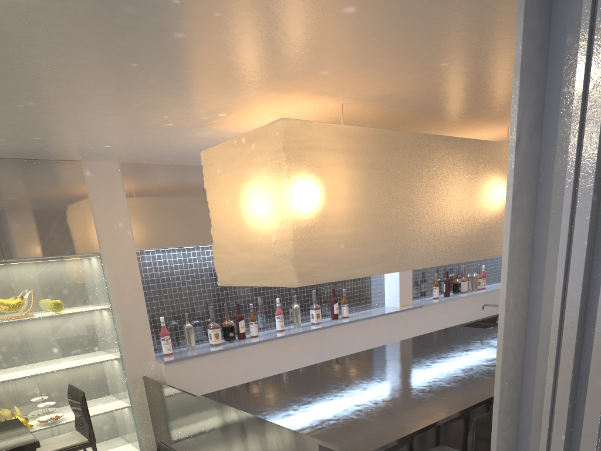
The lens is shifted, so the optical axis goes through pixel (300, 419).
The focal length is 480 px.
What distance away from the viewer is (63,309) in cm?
192

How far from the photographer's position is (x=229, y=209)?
1.51 m

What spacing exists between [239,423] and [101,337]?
0.85 metres

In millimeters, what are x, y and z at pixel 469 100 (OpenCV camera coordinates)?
(507, -957, 1446)

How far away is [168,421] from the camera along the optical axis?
2101mm

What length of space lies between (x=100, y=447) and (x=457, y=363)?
156 cm

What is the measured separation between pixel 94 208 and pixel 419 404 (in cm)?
149

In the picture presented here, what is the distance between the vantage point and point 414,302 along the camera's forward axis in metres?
3.39

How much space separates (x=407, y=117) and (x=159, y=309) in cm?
133

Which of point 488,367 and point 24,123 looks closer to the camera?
point 24,123

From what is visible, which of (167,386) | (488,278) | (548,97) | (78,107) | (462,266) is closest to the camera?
(548,97)

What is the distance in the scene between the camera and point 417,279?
11.3 ft

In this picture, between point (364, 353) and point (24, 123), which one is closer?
point (24, 123)

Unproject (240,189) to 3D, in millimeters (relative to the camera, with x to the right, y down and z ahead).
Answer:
(-177, -681, 1432)

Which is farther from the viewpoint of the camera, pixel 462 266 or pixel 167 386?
pixel 462 266

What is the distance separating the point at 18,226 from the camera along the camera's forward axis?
176 centimetres

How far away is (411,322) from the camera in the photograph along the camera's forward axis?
318cm

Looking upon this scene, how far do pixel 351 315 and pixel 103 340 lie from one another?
1.54 metres

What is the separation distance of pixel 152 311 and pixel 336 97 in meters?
1.31

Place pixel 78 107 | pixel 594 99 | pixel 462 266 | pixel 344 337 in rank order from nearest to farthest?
1. pixel 594 99
2. pixel 78 107
3. pixel 344 337
4. pixel 462 266

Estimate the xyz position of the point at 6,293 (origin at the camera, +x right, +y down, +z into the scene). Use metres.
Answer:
(-1.09, -0.46, 1.78)

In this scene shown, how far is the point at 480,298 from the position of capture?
11.9 feet

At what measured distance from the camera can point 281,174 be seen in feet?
4.20
